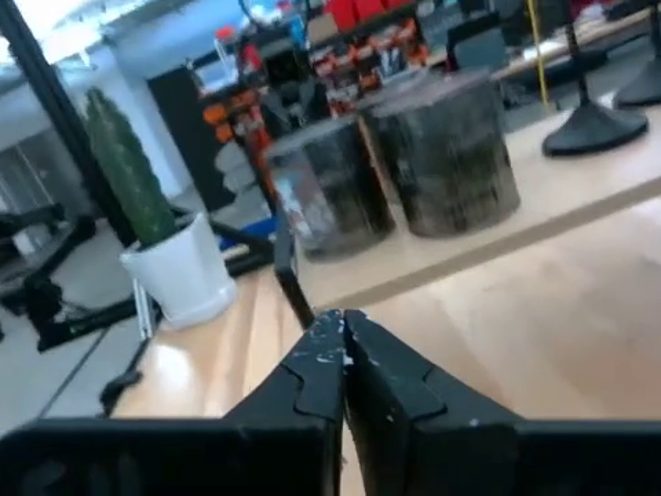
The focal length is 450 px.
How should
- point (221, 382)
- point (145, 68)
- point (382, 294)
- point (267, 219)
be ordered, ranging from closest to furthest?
point (382, 294)
point (221, 382)
point (267, 219)
point (145, 68)

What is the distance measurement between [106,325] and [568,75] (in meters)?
2.692

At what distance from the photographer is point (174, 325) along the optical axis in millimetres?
689

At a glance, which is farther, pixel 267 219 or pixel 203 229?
pixel 267 219

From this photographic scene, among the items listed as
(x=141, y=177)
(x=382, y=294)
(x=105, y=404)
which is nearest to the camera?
(x=382, y=294)

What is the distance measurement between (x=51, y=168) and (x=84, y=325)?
3.957 meters

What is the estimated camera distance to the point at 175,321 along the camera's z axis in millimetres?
684

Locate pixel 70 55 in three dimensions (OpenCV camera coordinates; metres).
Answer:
(-2.645, -1.958, 4.310)

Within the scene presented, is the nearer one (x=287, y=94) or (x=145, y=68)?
(x=287, y=94)

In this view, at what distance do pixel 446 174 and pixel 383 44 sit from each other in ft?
7.181

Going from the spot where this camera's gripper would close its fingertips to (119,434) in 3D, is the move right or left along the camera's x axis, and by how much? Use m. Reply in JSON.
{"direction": "left", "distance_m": 0.018}

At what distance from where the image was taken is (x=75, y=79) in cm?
437.8

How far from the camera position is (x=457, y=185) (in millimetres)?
278

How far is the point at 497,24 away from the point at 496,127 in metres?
2.230

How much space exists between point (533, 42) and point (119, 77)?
391.8cm

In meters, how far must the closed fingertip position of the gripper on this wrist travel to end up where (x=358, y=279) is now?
0.183

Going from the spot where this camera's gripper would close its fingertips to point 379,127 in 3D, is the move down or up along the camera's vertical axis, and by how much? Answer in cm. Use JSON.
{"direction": "up", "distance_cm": 9.7}

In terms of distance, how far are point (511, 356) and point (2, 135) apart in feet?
15.860

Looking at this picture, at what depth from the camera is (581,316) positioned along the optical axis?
0.404 m

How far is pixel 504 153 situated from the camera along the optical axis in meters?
0.285

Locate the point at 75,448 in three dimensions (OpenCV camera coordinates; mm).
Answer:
(-20, 16, 33)

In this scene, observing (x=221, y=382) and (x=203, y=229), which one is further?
(x=203, y=229)

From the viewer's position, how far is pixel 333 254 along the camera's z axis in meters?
0.326

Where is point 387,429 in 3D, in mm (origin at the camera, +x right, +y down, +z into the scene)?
(9, 28, 69)

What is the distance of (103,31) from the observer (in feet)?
14.103

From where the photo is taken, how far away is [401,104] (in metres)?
0.288

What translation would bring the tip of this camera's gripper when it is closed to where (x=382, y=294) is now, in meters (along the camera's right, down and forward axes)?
(0.029, 0.009, 0.167)
